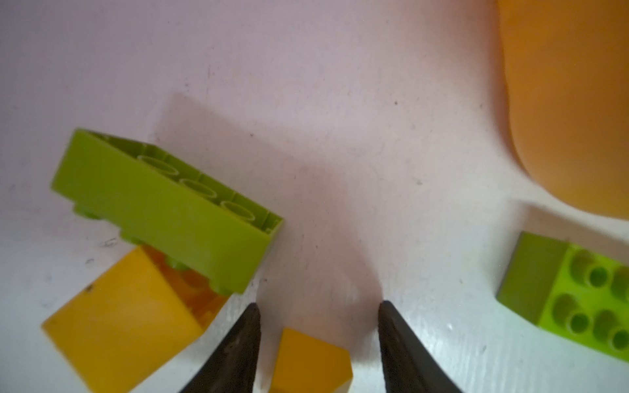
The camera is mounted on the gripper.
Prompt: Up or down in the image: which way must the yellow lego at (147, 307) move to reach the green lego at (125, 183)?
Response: up

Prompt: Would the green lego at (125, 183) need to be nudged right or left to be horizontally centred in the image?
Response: right

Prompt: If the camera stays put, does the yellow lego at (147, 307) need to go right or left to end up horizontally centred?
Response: right

